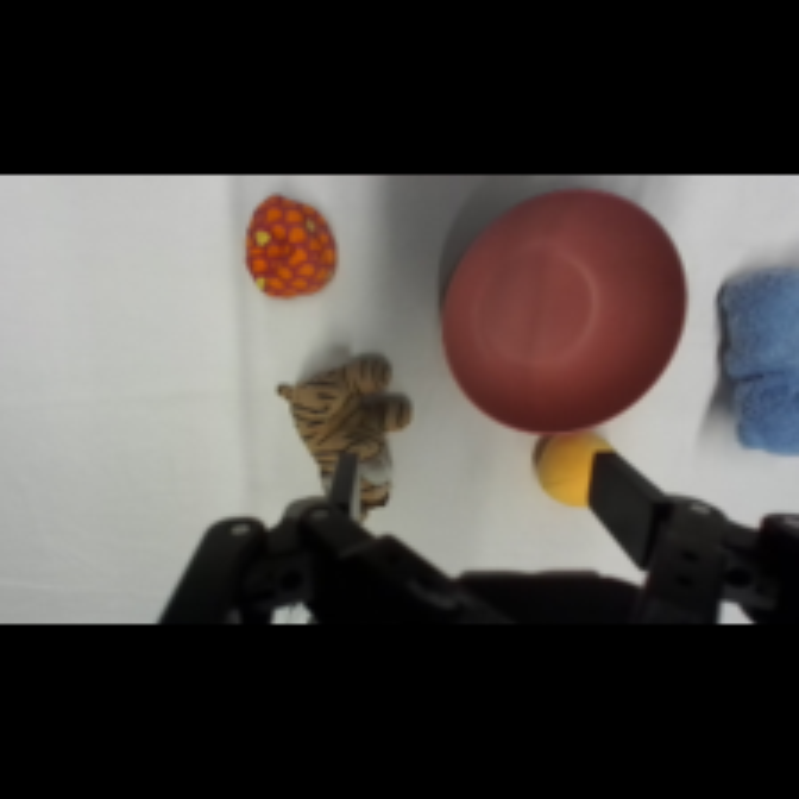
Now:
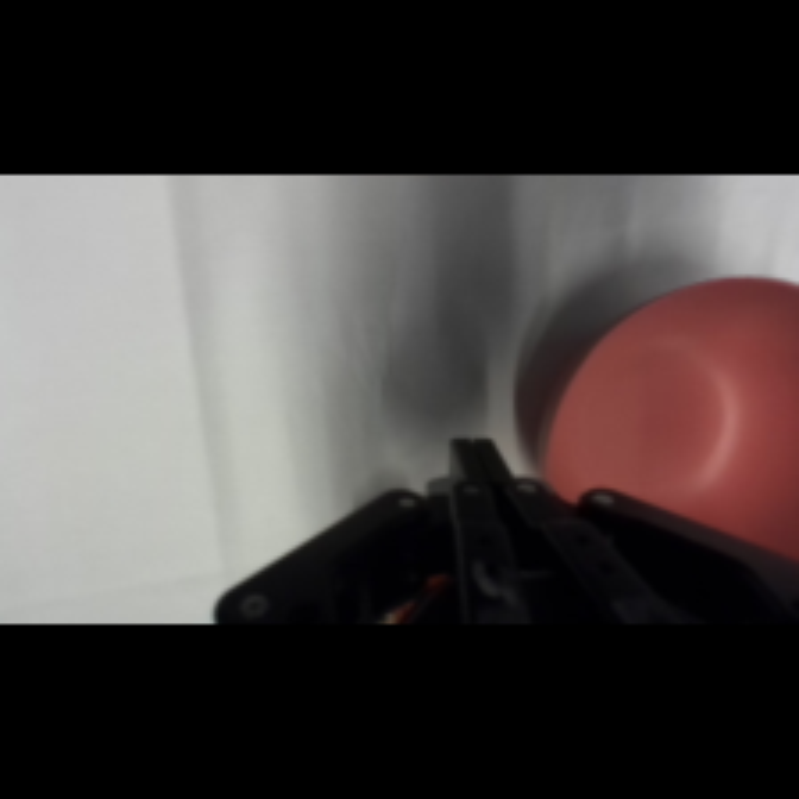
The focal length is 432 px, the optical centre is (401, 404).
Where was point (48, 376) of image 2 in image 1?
[78, 214]
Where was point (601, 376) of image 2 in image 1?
[505, 266]
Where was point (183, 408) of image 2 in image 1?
[185, 254]
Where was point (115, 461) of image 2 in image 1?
[128, 292]
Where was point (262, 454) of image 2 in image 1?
[244, 300]
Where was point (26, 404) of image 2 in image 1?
[59, 236]
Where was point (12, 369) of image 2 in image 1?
[49, 204]
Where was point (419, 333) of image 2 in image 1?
[373, 215]
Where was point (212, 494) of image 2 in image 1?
[203, 327]
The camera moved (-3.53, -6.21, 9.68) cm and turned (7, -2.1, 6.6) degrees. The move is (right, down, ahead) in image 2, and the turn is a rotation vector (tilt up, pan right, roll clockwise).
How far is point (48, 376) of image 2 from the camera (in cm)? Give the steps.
Same point in image 1: (78, 214)
Lens distortion: small
With the camera's turn undone = (78, 214) rotated by (-7, 2.1, -6.6) degrees = (98, 312)
Parallax in y = 312 - 376 = -64 px
Pixels from centre = 312 - 404 = -92 px
Depth = (focal length × move down - pixels from centre × move ahead) / parallax = (432 × (-6.21) - (-92) × 9.68) / (-64) = (-2682.72 - (-890.56)) / (-64) = -1792.16 / (-64) = 28.0 cm
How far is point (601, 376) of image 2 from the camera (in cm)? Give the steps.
Same point in image 1: (505, 266)
Lens distortion: small
With the camera's turn undone = (505, 266) rotated by (-7, 2.1, -6.6) degrees = (505, 310)
Parallax in x = 505 - 601 = -96 px
Pixels from centre = 505 - 401 = 104 px
Depth = (focal length × move right - pixels from centre × move ahead) / parallax = (432 × (-3.53) - 104 × 9.68) / (-96) = (-1524.96 - 1006.72) / (-96) = -2531.68 / (-96) = 26.4 cm
